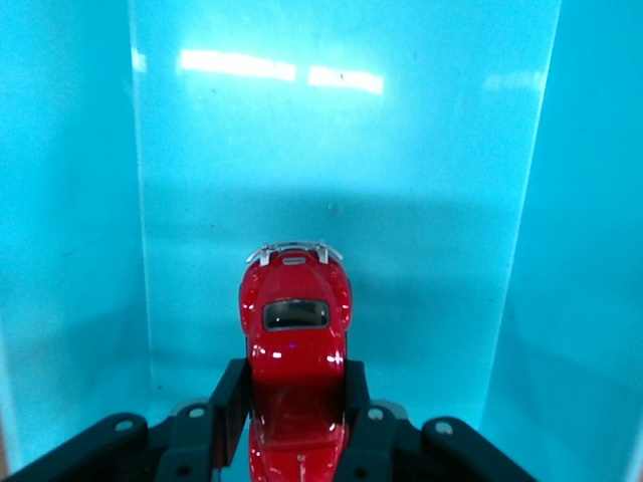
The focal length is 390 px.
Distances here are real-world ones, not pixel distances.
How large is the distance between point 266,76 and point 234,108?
0.080 feet

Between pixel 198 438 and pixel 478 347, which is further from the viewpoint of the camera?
pixel 478 347

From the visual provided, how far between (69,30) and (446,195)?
19.9cm

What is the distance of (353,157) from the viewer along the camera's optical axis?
219 millimetres

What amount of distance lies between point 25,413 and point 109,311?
6.4 centimetres

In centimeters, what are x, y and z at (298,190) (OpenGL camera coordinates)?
(-1.4, 3.0, -22.3)

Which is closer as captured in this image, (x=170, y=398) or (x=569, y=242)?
(x=569, y=242)

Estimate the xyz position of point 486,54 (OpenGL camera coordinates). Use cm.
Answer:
(8.8, 10.1, -20.8)

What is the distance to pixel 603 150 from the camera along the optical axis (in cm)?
16.7

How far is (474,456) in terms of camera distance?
3.81 inches

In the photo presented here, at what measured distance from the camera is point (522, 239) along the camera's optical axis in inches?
8.78

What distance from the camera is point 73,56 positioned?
165mm

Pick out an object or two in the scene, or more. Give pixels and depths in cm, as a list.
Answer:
- red beetle toy [293,352]: 13.6 cm
- tall thin blue walls [70,222]: 17.3 cm

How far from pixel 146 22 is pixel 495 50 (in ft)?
0.61

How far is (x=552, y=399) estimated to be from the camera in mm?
187

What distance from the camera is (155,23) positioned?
19.9 centimetres

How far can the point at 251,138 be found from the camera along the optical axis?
214 mm

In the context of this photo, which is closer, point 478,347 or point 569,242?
point 569,242
